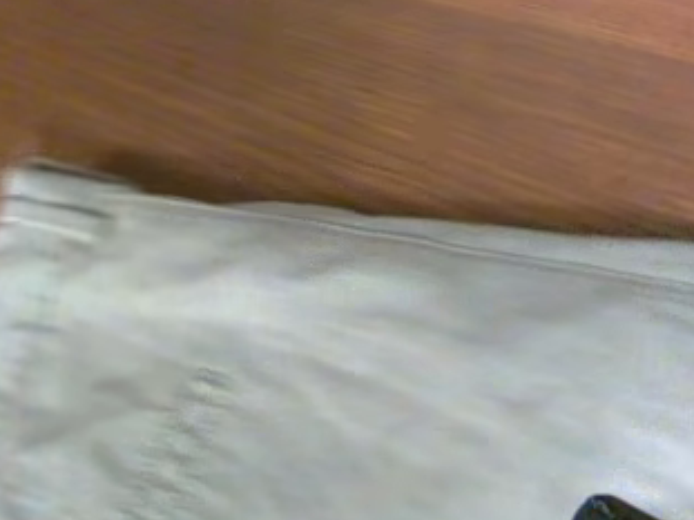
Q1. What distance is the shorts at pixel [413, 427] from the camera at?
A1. It's 268 mm away.

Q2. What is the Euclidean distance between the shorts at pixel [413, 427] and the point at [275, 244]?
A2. It's about 86 mm.

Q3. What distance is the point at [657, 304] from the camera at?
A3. The camera is 268 mm from the point at [657, 304].

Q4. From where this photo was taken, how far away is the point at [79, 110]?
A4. About 331 mm from the camera.

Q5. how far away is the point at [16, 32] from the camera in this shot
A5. I'd estimate 351 mm.

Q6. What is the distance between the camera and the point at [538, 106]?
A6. Somewhere near 296 mm.

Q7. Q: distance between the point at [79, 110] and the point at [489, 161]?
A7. Best guess: 188 mm.

